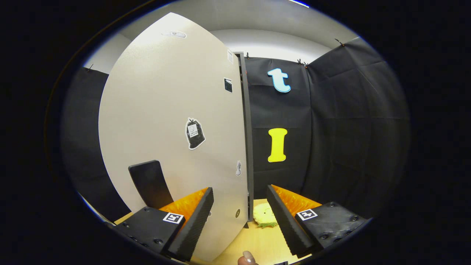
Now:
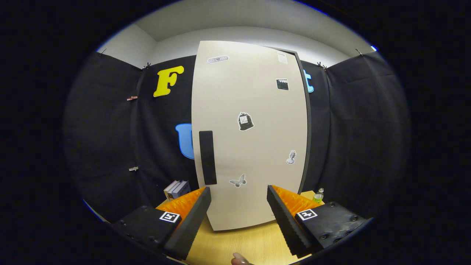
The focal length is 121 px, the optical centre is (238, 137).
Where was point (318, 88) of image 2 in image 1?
[297, 86]
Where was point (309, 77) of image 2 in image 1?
[285, 76]
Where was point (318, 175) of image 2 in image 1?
[301, 181]
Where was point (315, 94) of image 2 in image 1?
[293, 93]
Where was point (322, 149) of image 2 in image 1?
[303, 152]
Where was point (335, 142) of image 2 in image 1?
[318, 144]
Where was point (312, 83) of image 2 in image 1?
[290, 82]
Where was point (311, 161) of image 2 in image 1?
[291, 164]
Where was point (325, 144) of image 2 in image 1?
[306, 146]
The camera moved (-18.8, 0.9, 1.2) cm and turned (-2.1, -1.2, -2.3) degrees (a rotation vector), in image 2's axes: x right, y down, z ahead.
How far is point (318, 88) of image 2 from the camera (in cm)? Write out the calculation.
In image 1: (297, 86)
Lens distortion: too large to triangulate
Depth by eye ≈ 86.0 cm
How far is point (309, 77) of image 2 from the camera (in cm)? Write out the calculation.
In image 1: (285, 76)
Lens distortion: too large to triangulate
Depth by eye ≈ 85.1 cm
